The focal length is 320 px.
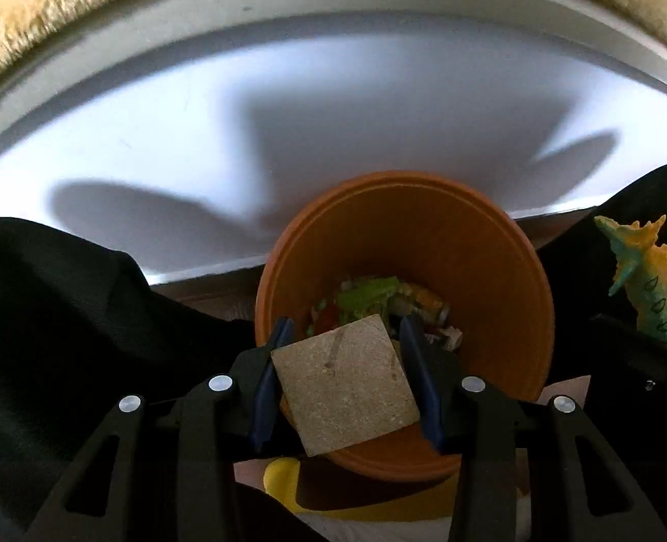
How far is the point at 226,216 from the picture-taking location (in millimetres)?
265

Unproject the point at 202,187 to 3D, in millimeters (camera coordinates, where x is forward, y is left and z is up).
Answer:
(208, 95, 59)

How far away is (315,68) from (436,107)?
8.3 centimetres

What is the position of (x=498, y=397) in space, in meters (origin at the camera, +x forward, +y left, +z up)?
(0.069, -0.042, -0.034)

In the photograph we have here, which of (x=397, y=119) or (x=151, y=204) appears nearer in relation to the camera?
(x=397, y=119)

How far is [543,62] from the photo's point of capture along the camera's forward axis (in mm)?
120

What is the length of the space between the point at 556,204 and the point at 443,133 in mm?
367

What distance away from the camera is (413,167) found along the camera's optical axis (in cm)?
24.3

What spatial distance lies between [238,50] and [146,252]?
0.267 meters

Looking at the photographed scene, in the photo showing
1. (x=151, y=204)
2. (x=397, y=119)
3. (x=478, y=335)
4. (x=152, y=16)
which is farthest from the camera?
(x=478, y=335)

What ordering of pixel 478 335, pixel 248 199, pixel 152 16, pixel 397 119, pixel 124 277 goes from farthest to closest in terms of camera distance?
pixel 478 335 → pixel 248 199 → pixel 397 119 → pixel 124 277 → pixel 152 16

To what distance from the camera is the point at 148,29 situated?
64mm

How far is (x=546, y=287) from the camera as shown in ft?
0.709

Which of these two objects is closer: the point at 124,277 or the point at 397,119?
the point at 124,277

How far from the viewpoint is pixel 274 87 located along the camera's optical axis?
13.1 centimetres

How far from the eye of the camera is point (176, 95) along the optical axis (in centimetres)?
11.8

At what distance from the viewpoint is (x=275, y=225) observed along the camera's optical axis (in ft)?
1.010

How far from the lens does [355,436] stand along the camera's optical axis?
0.080 m

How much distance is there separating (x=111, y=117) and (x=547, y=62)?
0.786 feet

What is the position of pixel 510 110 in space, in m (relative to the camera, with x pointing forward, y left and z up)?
(0.171, -0.121, 0.109)

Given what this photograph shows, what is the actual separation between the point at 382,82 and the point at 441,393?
14.3cm

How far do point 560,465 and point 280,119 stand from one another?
0.611 ft

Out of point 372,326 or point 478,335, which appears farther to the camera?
point 478,335
